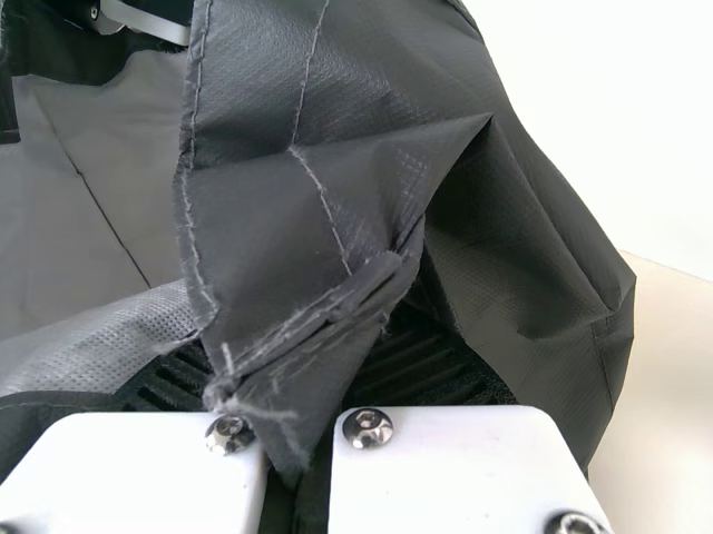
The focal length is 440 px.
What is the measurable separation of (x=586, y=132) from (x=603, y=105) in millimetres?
30

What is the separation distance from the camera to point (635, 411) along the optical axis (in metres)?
0.324

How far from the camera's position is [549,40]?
306 millimetres

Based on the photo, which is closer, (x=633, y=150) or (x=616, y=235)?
(x=633, y=150)

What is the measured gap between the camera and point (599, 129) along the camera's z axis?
1.082 ft

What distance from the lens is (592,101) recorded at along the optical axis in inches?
12.48

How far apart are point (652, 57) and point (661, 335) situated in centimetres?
21.2

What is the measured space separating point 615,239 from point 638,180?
81 millimetres

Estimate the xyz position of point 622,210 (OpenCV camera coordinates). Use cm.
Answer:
(22.7, -4.8, 37.2)

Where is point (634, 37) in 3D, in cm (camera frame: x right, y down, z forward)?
(16.9, -14.0, 26.4)

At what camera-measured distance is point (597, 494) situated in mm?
303

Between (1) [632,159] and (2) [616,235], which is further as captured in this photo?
(2) [616,235]

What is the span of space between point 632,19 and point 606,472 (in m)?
0.298

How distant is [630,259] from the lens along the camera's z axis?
0.398 metres

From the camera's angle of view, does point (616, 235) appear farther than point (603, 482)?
Yes

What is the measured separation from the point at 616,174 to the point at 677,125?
6.7 cm

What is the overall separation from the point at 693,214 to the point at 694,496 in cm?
19.6

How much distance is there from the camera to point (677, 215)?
33.4 centimetres

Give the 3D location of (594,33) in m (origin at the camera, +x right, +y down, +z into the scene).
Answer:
(0.153, -0.151, 0.280)

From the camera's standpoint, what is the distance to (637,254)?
0.395 metres

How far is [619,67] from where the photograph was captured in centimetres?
28.4
